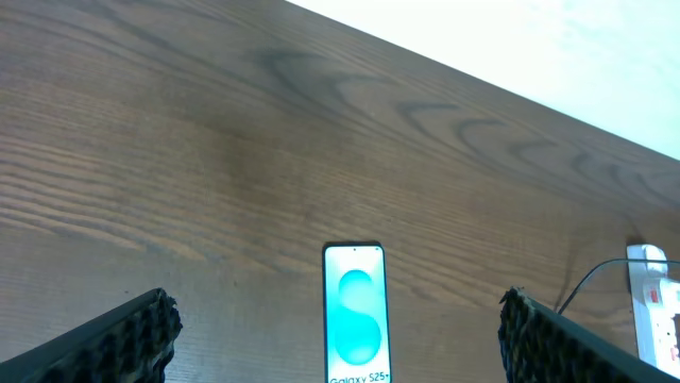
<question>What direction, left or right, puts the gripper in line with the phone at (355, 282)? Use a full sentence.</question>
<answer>From the hand's current position, the phone is to the right.</answer>
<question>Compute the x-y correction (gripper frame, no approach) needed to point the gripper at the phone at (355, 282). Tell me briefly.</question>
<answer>Shift 1.4 centimetres to the right and 19.2 centimetres down.</answer>
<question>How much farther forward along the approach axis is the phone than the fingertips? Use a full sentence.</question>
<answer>Along the tool axis, the phone sits beyond the tool tip by 23.6 centimetres.</answer>
